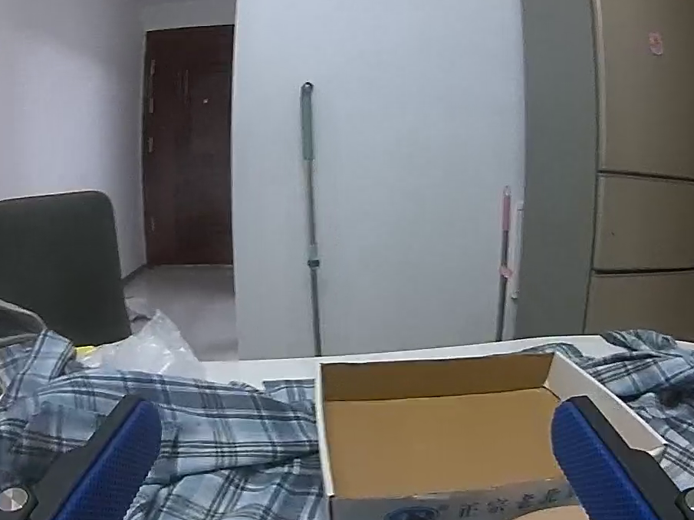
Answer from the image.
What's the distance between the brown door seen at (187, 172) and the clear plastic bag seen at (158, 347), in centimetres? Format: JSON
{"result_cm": 376.7}
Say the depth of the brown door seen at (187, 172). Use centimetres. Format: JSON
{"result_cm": 384.1}
